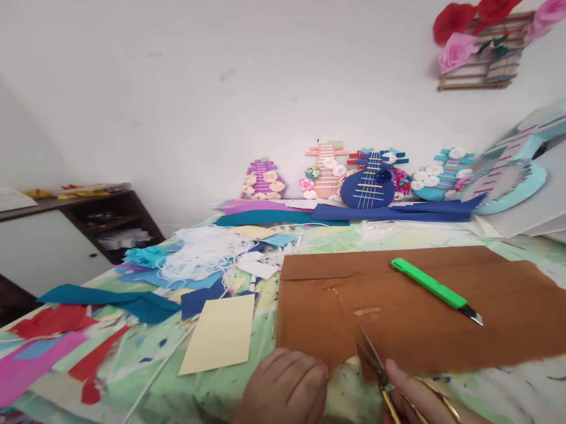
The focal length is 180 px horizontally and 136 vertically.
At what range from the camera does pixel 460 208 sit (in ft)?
1.72

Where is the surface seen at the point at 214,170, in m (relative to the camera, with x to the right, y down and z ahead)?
(-0.388, -0.328, 1.201)

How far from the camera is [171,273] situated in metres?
0.47

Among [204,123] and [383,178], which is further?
[204,123]

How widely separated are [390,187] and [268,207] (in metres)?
0.50

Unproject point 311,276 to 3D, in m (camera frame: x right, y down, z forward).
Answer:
(0.058, 0.172, 0.368)

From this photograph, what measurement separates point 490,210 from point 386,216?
296 millimetres

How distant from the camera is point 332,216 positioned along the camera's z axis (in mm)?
640

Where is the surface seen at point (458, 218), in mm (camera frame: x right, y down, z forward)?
(556, 28, 490)

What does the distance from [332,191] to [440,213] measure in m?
0.43

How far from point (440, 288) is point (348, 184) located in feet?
1.75

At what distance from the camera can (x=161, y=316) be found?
362 mm

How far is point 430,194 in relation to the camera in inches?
28.27

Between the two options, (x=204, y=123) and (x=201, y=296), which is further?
(x=204, y=123)

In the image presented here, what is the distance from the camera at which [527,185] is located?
367 millimetres

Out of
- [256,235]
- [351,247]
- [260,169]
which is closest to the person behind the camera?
[351,247]

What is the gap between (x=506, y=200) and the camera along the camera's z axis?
1.314 ft

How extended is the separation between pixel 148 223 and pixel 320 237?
1.49m

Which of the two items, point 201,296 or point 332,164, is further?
point 332,164

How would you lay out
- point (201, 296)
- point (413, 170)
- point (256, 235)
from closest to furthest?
point (201, 296) → point (256, 235) → point (413, 170)

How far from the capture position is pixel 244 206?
87.2 cm

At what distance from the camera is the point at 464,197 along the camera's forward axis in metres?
0.56

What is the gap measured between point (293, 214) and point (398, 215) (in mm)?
378
